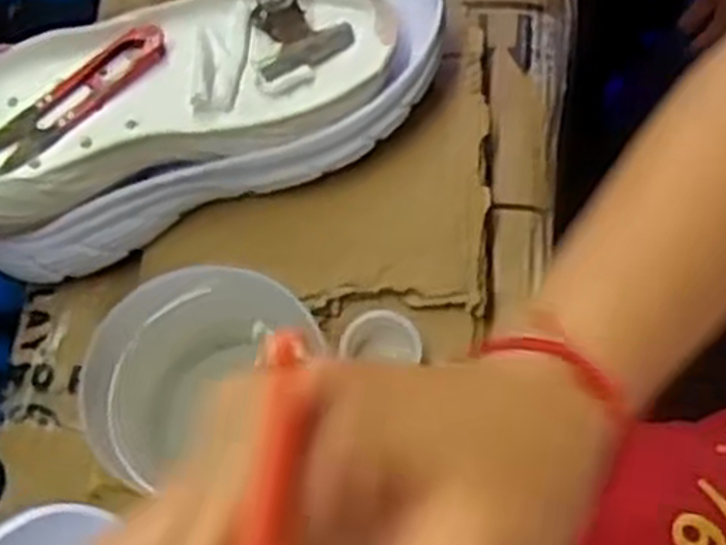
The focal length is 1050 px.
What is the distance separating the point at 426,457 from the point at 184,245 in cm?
34.7

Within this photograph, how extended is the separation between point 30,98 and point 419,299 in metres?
0.204

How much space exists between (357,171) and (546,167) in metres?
0.097

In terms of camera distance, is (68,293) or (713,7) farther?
(713,7)

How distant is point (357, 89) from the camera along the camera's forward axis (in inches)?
19.52

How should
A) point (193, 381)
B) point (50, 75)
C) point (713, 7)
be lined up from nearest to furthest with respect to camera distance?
point (193, 381) < point (50, 75) < point (713, 7)

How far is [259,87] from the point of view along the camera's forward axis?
504 millimetres

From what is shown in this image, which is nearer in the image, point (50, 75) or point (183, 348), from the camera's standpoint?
point (183, 348)

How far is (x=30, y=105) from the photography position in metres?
0.492

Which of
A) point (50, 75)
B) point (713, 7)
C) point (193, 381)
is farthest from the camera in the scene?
point (713, 7)

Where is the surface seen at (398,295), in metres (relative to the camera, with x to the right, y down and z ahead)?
(0.017, 0.011, 0.494)

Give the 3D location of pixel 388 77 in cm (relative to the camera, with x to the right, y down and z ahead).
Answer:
(1.2, -9.4, 50.2)

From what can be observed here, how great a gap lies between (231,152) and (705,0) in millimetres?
506

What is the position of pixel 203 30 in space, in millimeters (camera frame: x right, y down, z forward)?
(-78, -118, 516)

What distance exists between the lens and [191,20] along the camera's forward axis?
1.701ft

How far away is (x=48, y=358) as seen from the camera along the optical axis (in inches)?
20.35

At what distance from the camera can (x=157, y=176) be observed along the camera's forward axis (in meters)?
0.491

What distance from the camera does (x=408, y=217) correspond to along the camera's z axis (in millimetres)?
514

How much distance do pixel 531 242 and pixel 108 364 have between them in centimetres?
20.9

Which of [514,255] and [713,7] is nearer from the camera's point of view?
[514,255]

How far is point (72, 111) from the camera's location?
49.5 centimetres

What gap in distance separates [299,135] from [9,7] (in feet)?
0.975

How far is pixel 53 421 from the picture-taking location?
505mm
